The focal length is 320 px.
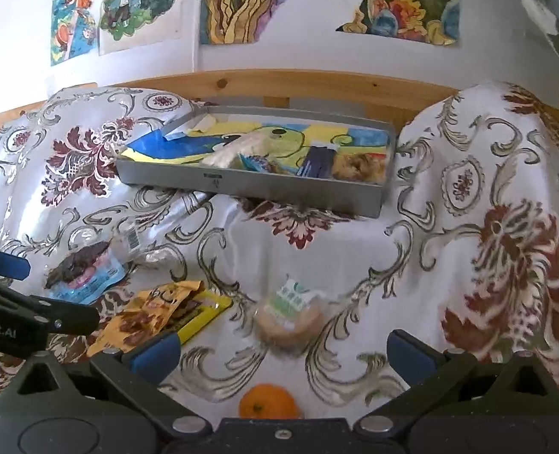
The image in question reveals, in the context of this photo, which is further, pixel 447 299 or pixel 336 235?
pixel 336 235

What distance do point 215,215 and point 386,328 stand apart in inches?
7.74

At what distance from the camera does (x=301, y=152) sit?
0.453m

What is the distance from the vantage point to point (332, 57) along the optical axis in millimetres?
559

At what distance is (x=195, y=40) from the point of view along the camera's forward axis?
603 millimetres

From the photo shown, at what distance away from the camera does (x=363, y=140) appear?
48.4 centimetres

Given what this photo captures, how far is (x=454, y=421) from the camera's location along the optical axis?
4.8 centimetres

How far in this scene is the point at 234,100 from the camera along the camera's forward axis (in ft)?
1.896

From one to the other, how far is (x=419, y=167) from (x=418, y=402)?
324 millimetres

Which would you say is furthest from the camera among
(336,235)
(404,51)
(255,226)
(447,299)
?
(404,51)

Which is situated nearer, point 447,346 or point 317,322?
point 447,346

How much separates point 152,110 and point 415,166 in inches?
16.68

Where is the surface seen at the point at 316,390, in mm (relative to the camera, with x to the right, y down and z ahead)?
(23, 104, 183)

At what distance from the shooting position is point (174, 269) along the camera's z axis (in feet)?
0.968

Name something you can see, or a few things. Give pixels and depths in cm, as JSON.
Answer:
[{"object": "orange", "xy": [267, 403], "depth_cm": 15.9}, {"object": "yellow packet", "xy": [160, 311], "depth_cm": 23.0}, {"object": "blue packet", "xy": [86, 274], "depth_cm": 28.1}, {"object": "round wrapped cake", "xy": [288, 311], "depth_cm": 22.3}, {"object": "grey tray", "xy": [254, 185], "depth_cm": 33.8}, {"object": "wooden rail", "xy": [301, 85], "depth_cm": 53.5}]

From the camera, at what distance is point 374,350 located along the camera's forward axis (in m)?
0.206

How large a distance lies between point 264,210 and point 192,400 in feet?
0.643

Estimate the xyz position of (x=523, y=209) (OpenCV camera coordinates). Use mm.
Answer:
(185, -18, 191)
